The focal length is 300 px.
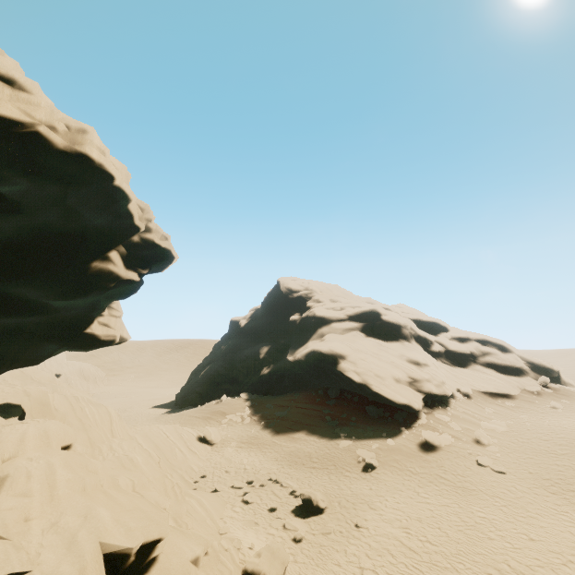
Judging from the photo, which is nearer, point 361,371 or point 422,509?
point 422,509

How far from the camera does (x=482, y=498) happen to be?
16638mm

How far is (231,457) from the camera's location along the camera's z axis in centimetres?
2348

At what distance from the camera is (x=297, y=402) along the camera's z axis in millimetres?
31395

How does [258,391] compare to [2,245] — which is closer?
[2,245]

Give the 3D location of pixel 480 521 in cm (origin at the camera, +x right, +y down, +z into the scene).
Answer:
(947, 1148, 1468)

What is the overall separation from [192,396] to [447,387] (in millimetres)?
34219

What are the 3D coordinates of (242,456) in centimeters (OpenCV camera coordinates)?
(-358, 1339, 2343)

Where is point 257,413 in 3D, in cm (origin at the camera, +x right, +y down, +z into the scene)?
(-331, 1367, 3215)

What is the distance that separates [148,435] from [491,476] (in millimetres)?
24076

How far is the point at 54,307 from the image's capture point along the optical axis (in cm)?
1067

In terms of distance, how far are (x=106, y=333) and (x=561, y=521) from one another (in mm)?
23502

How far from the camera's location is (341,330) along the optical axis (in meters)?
38.0

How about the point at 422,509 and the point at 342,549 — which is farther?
the point at 422,509

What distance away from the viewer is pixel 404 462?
2060cm

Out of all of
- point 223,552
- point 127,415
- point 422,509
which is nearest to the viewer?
point 223,552

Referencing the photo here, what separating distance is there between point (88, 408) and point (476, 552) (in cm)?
2133

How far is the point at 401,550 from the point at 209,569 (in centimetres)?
976

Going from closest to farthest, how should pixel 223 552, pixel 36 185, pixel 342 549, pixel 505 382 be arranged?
pixel 36 185 < pixel 223 552 < pixel 342 549 < pixel 505 382

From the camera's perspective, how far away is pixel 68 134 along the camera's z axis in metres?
6.82

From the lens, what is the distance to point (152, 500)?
9391mm

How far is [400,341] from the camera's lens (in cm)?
3573

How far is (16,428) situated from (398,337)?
3528 centimetres
